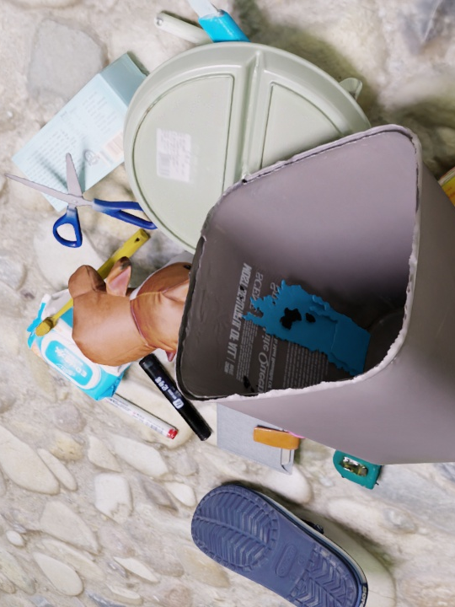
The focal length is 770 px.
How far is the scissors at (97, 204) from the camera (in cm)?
78.4
